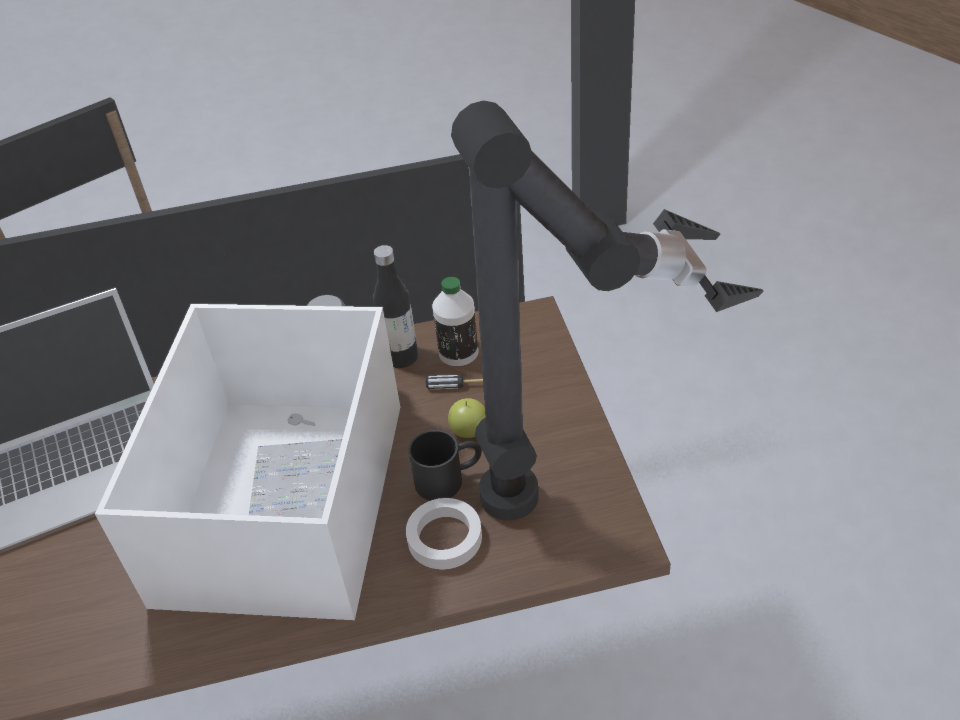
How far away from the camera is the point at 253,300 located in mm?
2055

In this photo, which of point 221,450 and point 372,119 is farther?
point 372,119

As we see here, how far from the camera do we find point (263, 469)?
5.171ft

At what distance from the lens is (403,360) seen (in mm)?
1732

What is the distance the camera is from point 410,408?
1.674 metres

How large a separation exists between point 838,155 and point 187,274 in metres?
2.599

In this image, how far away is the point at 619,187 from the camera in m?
3.363

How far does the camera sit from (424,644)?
2.383 meters

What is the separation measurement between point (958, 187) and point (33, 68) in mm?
3904

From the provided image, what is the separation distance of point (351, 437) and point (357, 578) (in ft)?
0.676

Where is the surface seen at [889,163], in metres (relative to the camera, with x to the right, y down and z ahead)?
(1.464, -0.703, 3.629)

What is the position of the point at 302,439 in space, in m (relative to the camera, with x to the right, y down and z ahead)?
(-0.286, 0.128, 1.637)

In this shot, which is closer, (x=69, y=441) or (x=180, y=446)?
(x=180, y=446)

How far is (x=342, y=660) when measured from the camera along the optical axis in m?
2.368

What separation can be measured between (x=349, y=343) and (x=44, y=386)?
52.1 centimetres

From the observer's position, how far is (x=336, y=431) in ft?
5.395

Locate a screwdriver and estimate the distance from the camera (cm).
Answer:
(448, 382), 168.6 cm
